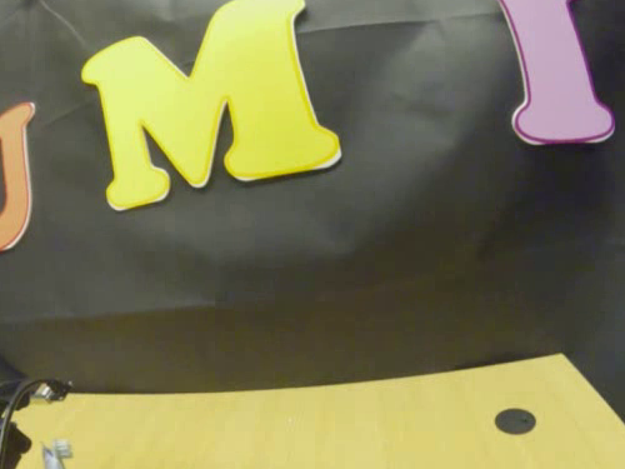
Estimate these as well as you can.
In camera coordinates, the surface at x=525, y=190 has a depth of 49.7 centimeters.
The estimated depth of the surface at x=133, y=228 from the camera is 58.5 centimeters.
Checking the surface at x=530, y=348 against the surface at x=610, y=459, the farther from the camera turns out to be the surface at x=530, y=348.
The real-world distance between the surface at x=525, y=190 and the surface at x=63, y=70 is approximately 76.0 centimeters.
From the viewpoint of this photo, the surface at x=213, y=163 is 56.2 centimeters away.
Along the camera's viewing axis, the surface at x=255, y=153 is 54.7 centimeters out.
